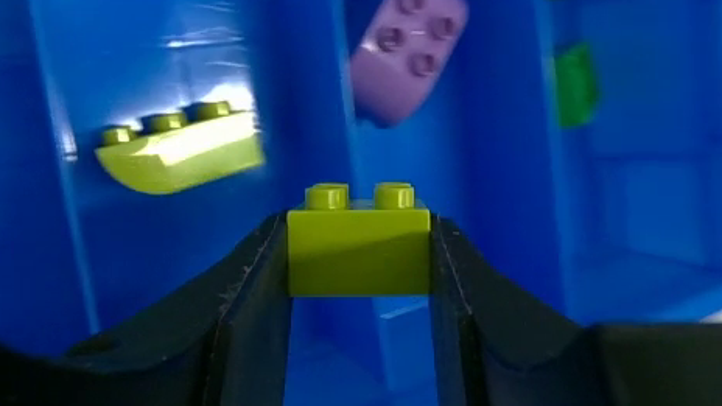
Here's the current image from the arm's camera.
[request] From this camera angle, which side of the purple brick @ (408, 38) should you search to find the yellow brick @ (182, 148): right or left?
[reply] left
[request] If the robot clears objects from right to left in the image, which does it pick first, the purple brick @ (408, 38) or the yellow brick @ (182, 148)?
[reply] the purple brick
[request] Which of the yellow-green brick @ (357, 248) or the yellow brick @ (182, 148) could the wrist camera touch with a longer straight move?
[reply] the yellow brick
